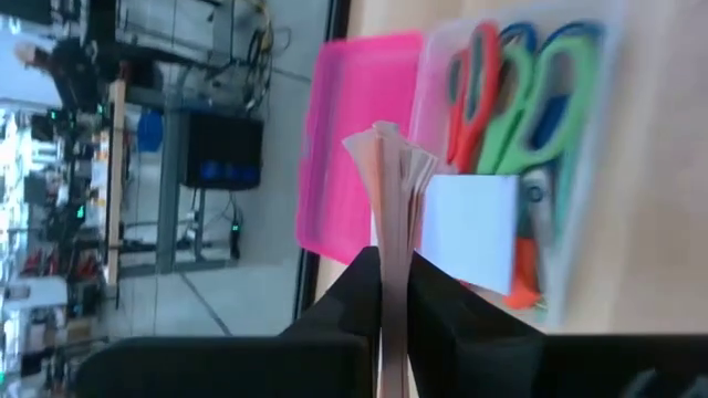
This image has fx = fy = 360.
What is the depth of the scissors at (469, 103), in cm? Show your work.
Physical span: about 10.4 cm
Opposite edges: (461, 172), (479, 24)
Span in pixels = sqrt((479 - 461)^2 + (172 - 24)^2) = 149 px
Distance = focal length * physical span / span in pixels = 360 * 10.4 / 149 = 25.1 cm
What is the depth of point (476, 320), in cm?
6.3
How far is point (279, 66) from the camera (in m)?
2.345
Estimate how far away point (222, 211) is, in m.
2.663
